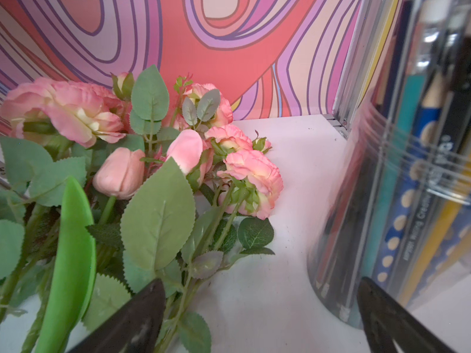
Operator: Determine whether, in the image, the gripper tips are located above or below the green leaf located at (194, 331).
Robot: Above
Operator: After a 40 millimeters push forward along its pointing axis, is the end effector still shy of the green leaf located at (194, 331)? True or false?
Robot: False
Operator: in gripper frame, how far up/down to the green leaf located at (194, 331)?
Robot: Down by 69 millimeters
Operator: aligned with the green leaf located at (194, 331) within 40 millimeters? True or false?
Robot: False
